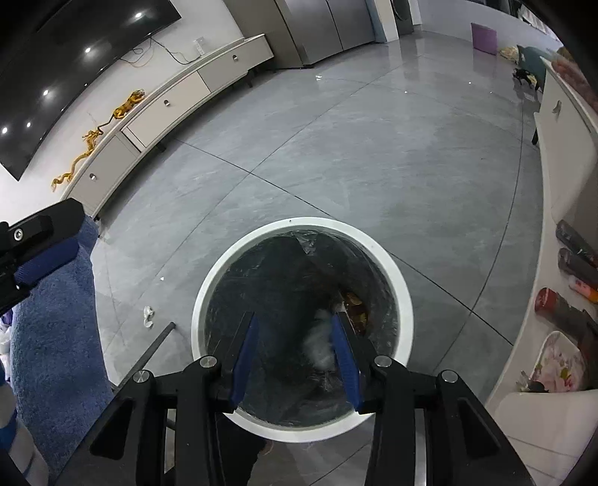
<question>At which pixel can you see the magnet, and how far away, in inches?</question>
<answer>I can't see the magnet here.</answer>
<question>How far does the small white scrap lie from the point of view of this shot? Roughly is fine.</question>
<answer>It's about 25 inches away.</answer>
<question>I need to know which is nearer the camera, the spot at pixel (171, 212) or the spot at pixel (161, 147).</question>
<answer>The spot at pixel (171, 212) sits closer.</answer>
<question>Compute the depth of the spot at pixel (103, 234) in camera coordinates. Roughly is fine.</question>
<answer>About 43 inches.</answer>
